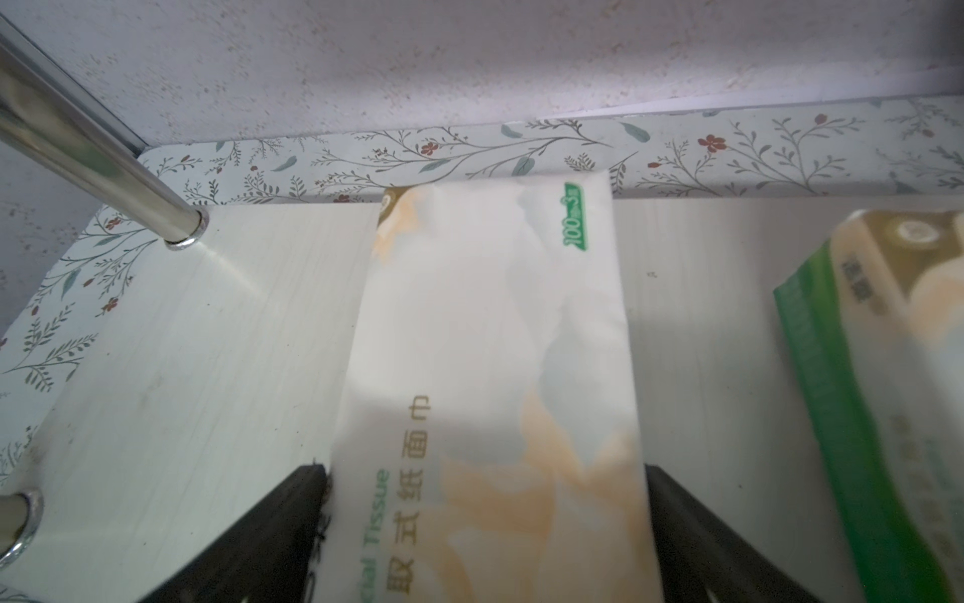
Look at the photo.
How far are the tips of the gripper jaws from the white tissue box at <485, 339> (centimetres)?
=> 3.9 cm.
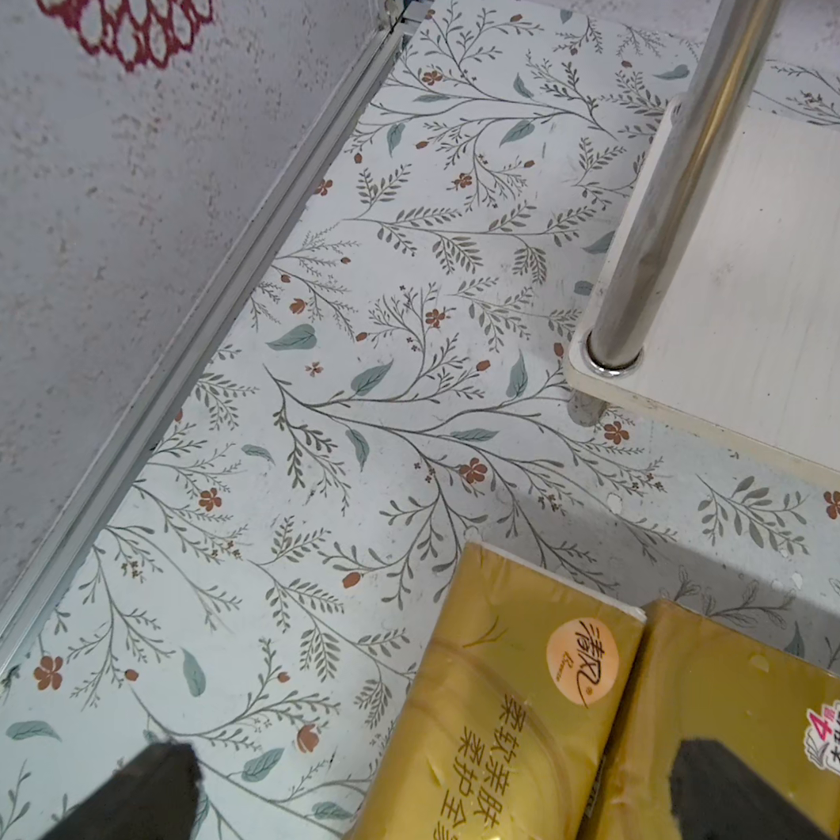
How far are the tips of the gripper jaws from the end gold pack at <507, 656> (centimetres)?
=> 12.3 cm.
